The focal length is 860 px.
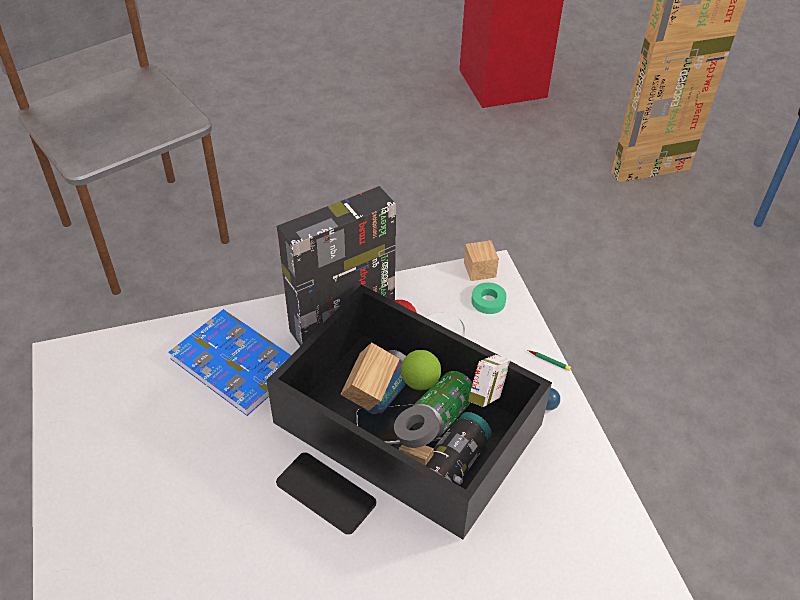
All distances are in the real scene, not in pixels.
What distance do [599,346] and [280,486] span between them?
1.39 meters

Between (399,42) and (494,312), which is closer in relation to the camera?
(494,312)

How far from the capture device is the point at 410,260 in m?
2.75

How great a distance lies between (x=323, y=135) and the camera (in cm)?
319.2

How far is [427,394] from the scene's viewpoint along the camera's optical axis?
4.623ft

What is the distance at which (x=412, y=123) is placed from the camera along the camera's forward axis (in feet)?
10.67

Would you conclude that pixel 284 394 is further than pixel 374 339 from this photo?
No

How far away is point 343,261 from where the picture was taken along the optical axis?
147.5 cm

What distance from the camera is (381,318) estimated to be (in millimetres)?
1534

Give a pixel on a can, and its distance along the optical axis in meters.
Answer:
[446, 399], 1.399 meters

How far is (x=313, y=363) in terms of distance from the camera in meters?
1.47

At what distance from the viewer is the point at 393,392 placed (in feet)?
4.76

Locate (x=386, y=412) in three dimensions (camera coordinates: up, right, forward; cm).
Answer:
(-19.3, -2.3, 147.4)

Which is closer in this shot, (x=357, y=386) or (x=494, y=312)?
(x=357, y=386)

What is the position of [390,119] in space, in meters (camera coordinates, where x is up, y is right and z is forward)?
(0.686, -0.036, 3.266)

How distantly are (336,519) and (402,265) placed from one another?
1.47 meters

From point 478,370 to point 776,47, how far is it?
9.806 feet

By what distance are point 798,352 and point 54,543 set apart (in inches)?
82.41
